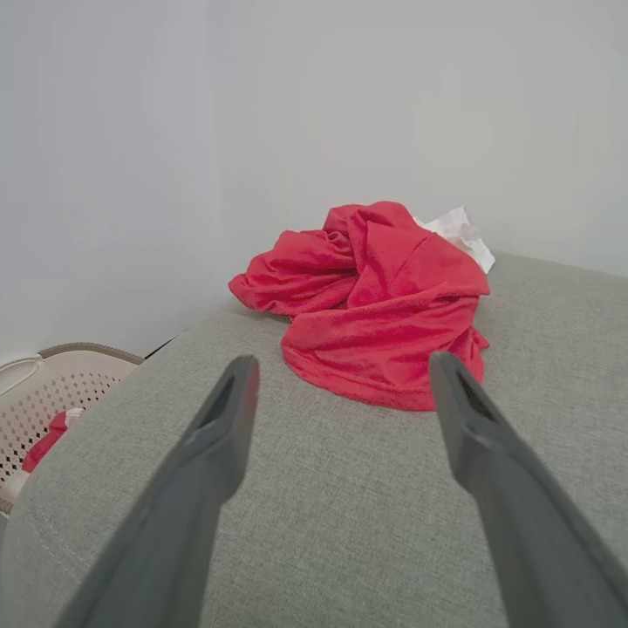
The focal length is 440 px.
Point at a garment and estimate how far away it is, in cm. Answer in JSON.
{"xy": [375, 306], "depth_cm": 30.8}
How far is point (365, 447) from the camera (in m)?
0.268
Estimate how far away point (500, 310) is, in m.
0.395
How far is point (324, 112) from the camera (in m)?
0.760
